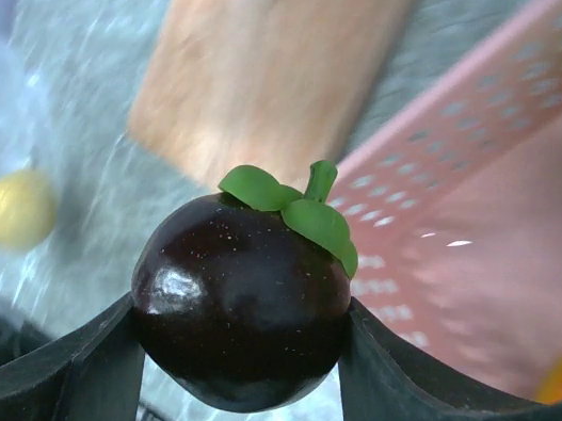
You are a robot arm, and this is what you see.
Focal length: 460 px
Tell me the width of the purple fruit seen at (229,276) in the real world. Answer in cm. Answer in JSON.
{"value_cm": 5.7}

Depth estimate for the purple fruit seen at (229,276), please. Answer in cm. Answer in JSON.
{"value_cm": 11.2}

